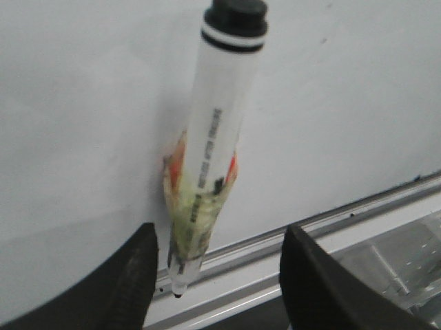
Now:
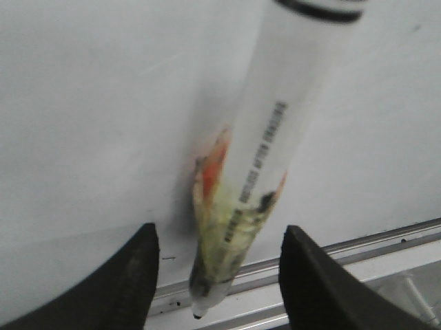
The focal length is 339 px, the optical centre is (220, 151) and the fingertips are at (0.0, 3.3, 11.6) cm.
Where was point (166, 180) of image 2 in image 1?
[140, 178]
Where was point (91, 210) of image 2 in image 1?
[79, 208]
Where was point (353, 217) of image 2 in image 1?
[304, 198]
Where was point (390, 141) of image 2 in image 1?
[321, 131]
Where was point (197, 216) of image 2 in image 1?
[168, 204]
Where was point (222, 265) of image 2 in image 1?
[191, 243]
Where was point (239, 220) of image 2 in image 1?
[200, 203]
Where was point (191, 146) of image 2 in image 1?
[158, 147]
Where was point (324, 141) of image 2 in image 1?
[267, 135]
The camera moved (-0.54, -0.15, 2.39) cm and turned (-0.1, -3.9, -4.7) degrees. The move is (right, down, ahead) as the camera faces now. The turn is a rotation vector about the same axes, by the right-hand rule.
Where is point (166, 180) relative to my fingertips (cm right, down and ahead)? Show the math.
In image 1: (140, 178)
Lens distortion: small
Corrected for the turn = (140, 178) rotated by (0.1, 3.9, 4.7) degrees = (162, 171)
Shift in y = 171 - 180 = -9 px, too small to triangulate
Depth ≈ 10.9 cm
Right of the camera = (x - centre x) × depth / focal length = (166 - 220) × 10.9 / 339 = -1.7 cm
Down from the camera = (y - centre y) × depth / focal length = (180 - 151) × 10.9 / 339 = 0.9 cm
From the fingertips = (right, down, depth) - fingertips = (-1.7, 0.9, 10.9) - (0.0, 3.3, 11.6) = (-1.7, -2.4, -0.7) cm
Between the fingers? no
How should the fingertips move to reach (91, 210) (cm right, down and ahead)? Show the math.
In image 1: (79, 208)
Lens distortion: small
Corrected for the turn = (79, 208) rotated by (0.1, 3.9, 4.7) degrees = (101, 195)
Shift in y = 195 - 210 = -15 px
Pixels from centre = 195 - 151 = 44 px
Depth = (focal length × move down - pixels from centre × move ahead) / shift = (339 × (-0.15) - 44 × 2.39) / (-15) = (-50.85 - 105.16) / (-15) = -156.01 / (-15) = 10.4 cm
Right of the camera = (x - centre x) × depth / focal length = (91 - 220) × 10.4 / 339 = -4.0 cm
Down from the camera = (y - centre y) × depth / focal length = (210 - 151) × 10.4 / 339 = 1.8 cm
From the fingertips = (right, down, depth) - fingertips = (-4.0, 1.8, 10.4) - (0.0, 3.3, 11.6) = (-4.0, -1.5, -1.2) cm
Between the fingers? maybe
